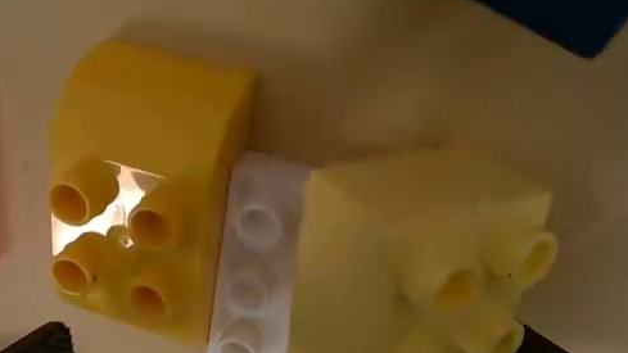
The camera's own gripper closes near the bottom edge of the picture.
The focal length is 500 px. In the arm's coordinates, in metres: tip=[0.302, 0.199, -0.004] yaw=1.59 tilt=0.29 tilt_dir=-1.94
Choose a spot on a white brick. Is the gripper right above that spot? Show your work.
White brick: at (253, 295)
Spot straight below the gripper: (286, 327)
Offset right in the picture ~ -0.007 m
Offset up in the picture ~ 0.007 m
Picture right, in the arm's axes = (cos(yaw), sin(yaw)) = (cos(1.59), sin(1.59)) = (-0.019, 1.000)
Picture up, in the arm's axes = (-sin(yaw), cos(yaw)) = (-1.000, -0.019)
Move = offset right * picture right + offset up * picture up = -0.007 * (-0.019, 1.000) + 0.007 * (-1.000, -0.019) = (-0.007, -0.007) m
New position = tip + move = (0.302, 0.199) + (-0.007, -0.007) = (0.295, 0.192) m
Distance to move = sqrt((-0.007)**2 + (-0.007)**2) = 0.010 m
Lined up (within 0.02 m)? 0.010 < 0.02, so yes
